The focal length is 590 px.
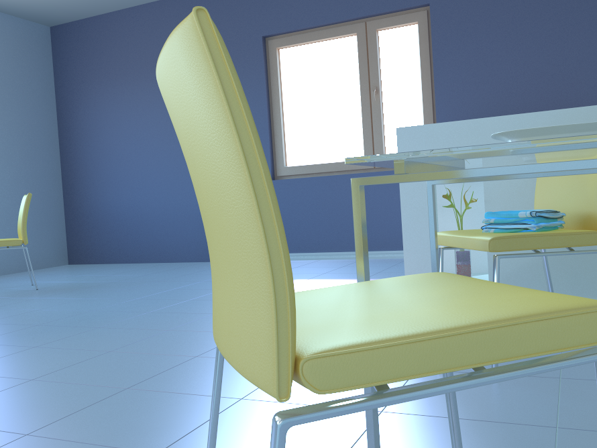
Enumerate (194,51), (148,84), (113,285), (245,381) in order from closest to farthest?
(194,51)
(245,381)
(113,285)
(148,84)

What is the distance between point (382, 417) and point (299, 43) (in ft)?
13.9

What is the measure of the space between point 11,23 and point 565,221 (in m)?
5.67

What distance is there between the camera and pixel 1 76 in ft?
18.6

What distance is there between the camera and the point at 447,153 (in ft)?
3.28

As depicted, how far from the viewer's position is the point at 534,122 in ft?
7.50

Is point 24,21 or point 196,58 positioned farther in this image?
point 24,21

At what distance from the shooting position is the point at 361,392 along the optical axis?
1583 millimetres

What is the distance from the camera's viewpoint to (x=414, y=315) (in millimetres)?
683

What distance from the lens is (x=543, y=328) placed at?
633mm

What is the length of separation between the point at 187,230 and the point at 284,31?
6.68 ft

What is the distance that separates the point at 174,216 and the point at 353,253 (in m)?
1.83

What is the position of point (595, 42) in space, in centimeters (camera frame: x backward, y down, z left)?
(-411, -127, -207)

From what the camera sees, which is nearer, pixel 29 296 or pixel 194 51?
pixel 194 51

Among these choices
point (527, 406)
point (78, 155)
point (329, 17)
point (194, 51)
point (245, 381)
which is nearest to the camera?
point (194, 51)

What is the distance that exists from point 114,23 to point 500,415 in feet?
18.4

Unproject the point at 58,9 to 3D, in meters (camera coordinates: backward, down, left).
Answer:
(-5.71, -2.06, 2.30)

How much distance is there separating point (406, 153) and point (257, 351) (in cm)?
55

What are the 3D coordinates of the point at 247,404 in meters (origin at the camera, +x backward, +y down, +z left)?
(-1.54, 0.47, 0.13)

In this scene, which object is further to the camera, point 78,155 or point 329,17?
point 78,155

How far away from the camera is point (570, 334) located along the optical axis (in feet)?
2.10

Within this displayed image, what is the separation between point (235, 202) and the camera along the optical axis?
0.59 m

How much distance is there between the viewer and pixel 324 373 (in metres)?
0.57
